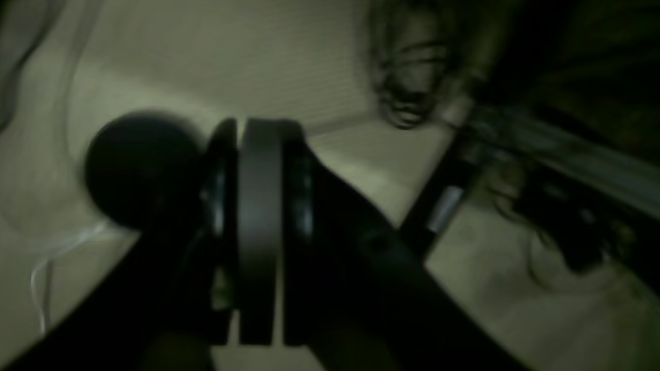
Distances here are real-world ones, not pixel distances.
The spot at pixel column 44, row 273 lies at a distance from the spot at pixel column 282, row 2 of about 384mm.
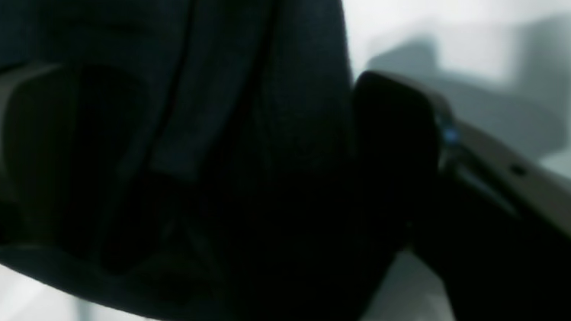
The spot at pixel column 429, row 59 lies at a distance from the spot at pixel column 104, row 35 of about 80mm.
